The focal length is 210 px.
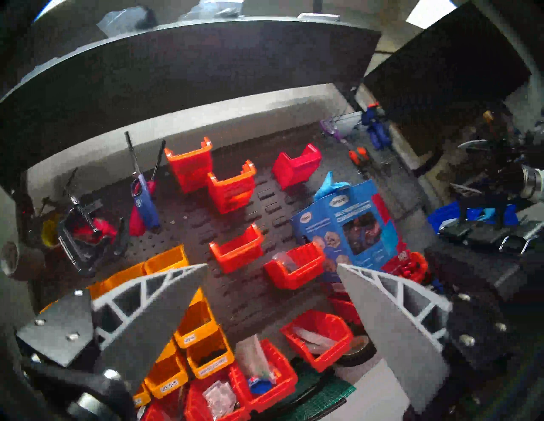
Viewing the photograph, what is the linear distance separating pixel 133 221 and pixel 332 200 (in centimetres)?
45.3

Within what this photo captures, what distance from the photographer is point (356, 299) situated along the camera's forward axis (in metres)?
0.093

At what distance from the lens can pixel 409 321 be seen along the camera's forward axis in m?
0.060

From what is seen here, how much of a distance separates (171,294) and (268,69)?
816mm

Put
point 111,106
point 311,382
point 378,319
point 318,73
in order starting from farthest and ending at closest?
point 318,73, point 111,106, point 311,382, point 378,319

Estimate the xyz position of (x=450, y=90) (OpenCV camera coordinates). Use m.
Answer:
(0.591, -0.400, 0.550)

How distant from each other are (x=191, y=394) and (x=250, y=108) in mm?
1015

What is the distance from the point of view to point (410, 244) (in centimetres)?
70.6

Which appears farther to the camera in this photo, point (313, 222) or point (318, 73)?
point (318, 73)

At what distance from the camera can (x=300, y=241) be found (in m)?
0.610

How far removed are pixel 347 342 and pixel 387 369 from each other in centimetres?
12.1

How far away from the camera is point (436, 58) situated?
0.544 metres

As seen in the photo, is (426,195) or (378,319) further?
(426,195)

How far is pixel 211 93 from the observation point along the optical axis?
2.184 feet

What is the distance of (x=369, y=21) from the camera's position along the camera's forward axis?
1.255 m

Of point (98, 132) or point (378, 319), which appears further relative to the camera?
point (98, 132)

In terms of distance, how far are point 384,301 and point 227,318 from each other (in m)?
0.528

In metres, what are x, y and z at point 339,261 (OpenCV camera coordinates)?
(0.157, 0.116, 0.472)

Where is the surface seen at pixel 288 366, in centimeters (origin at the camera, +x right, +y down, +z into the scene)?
(3.1, 28.6, 35.0)

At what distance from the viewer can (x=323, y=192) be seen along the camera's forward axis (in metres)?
0.503

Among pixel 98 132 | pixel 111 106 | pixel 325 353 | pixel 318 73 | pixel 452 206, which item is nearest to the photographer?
pixel 325 353

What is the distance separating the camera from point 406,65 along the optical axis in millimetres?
608

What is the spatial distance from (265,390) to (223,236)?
0.377 metres
